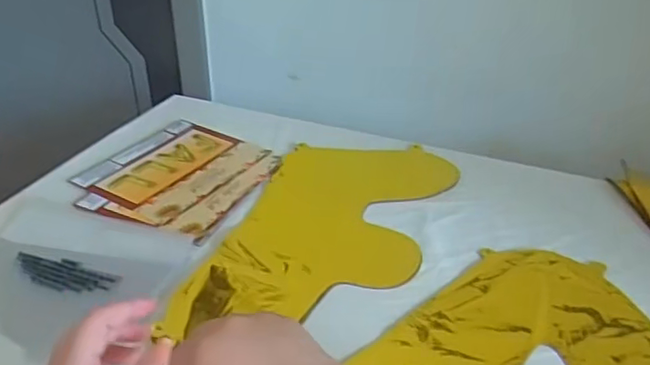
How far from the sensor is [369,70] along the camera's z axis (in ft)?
4.091

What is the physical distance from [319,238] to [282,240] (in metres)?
0.039

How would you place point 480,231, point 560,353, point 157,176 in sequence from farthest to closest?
1. point 157,176
2. point 480,231
3. point 560,353

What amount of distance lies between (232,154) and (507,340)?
15.94 inches

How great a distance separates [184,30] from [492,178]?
623mm

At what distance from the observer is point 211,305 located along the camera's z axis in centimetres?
50.3

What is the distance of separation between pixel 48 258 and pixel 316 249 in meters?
0.264

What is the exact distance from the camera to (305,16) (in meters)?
1.222

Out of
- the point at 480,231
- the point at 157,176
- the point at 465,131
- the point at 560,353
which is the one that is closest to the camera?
the point at 560,353

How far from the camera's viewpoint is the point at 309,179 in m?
0.690

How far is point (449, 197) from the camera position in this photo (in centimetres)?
66.8

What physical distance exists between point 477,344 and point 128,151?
0.494m

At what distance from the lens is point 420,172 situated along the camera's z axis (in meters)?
0.712

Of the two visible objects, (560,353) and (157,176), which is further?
(157,176)

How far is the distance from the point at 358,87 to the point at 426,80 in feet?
0.493

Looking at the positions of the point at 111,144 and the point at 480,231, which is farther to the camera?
the point at 111,144

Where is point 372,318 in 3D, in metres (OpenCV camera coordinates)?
(0.041, 0.120, 0.504)

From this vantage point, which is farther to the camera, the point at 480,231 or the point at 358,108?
the point at 358,108

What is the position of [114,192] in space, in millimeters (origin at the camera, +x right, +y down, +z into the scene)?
(-242, 12, 658)

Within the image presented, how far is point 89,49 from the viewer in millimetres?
1201

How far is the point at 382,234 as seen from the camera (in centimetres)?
60.7

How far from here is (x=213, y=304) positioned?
50.4cm

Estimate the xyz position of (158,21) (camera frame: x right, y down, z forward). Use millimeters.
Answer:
(-306, -296, 1049)
